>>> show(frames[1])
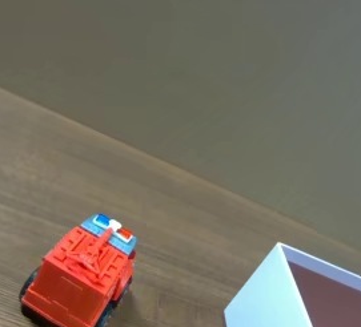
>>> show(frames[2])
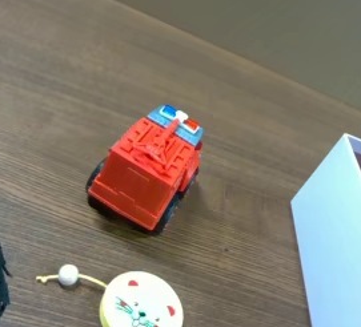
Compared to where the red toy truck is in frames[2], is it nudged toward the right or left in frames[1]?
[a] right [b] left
b
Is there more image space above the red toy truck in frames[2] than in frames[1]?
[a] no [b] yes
a
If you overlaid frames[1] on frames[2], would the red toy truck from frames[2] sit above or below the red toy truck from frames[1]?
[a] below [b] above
b
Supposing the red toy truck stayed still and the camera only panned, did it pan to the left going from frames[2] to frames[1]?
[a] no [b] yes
a
